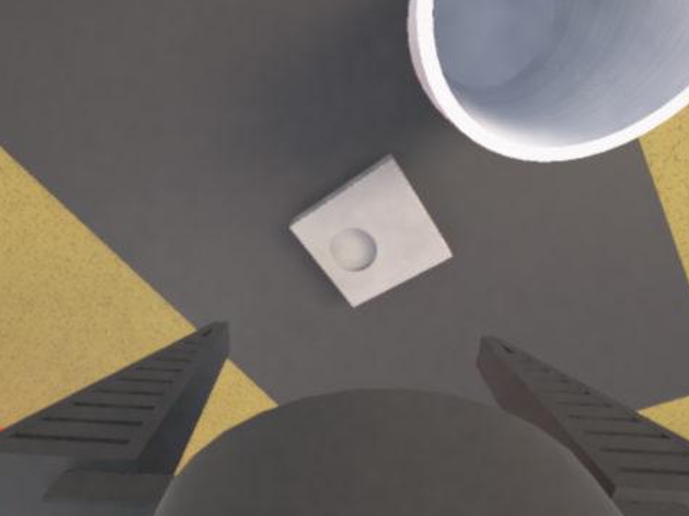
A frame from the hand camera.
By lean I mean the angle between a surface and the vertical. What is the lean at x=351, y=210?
90 degrees

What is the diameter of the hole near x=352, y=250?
27mm

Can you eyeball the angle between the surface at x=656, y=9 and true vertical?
4 degrees

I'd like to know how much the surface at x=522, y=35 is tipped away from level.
0 degrees

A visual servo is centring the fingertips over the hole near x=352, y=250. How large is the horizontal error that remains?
11mm

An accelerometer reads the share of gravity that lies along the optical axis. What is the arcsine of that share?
62 degrees

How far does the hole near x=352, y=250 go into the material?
5mm

